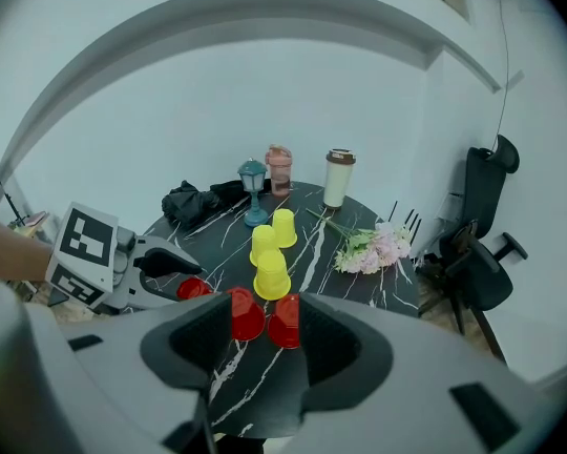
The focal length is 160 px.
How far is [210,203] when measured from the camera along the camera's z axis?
20.03 inches

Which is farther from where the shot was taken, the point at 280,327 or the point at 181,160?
the point at 181,160

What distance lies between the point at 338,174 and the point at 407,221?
716 mm

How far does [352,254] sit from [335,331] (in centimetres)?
27.5

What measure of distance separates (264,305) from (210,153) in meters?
0.661

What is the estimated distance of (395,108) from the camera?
0.574 m

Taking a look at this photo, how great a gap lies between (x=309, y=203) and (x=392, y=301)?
0.395 meters

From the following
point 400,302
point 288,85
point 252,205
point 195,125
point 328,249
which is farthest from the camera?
point 195,125

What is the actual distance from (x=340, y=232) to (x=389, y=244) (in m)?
0.147

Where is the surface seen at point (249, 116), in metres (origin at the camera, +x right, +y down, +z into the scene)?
(-0.132, -0.456, 0.553)

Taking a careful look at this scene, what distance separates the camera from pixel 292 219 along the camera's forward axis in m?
0.372

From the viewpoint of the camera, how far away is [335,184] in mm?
482

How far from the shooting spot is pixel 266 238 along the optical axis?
0.312 meters

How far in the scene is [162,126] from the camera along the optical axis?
506 mm

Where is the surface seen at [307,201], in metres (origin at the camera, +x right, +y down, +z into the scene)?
(0.088, -0.095, 0.582)

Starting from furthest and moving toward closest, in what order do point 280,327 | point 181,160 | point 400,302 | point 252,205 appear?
point 181,160
point 252,205
point 400,302
point 280,327

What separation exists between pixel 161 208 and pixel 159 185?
15.5cm

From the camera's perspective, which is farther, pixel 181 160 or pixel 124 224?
pixel 124 224

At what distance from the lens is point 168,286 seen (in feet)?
0.948

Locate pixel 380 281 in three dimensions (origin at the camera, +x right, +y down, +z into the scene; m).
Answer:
(0.217, 0.121, 0.322)

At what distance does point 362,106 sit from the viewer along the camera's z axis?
569 mm

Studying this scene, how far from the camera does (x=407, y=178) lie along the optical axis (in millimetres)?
817
